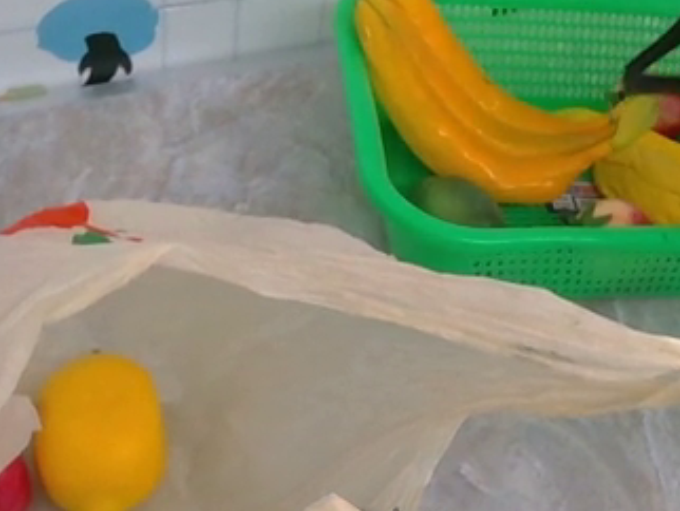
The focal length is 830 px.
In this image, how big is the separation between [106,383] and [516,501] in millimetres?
225

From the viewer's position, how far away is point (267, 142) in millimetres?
619

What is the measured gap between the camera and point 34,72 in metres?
0.647

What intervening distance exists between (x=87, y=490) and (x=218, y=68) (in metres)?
0.394

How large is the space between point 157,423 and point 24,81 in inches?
14.03

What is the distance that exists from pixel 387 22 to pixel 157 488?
1.096 feet

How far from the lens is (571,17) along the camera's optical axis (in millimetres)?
631

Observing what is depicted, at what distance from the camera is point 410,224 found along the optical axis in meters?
0.444

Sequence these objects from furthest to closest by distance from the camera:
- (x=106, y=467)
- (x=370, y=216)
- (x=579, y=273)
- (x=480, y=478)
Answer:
(x=370, y=216), (x=579, y=273), (x=480, y=478), (x=106, y=467)

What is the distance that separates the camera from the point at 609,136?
0.585m

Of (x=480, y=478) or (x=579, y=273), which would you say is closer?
(x=480, y=478)

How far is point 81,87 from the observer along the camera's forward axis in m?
0.664

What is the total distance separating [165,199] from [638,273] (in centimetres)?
31.3

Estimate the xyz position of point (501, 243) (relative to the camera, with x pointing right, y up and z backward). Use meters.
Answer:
(0.086, 0.006, -0.439)

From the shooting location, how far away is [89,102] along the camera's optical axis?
24.76 inches

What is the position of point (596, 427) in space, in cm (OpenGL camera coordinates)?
(15.3, -10.2, -48.0)

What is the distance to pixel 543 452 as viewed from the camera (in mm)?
465

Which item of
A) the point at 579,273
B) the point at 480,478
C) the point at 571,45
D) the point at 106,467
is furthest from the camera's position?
the point at 571,45

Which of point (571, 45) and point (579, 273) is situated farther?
point (571, 45)

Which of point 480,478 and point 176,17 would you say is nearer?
point 480,478

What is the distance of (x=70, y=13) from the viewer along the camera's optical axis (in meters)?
0.627

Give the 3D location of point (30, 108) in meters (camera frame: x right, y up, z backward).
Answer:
(-0.223, 0.105, -0.617)

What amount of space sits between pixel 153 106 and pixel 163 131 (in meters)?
0.029
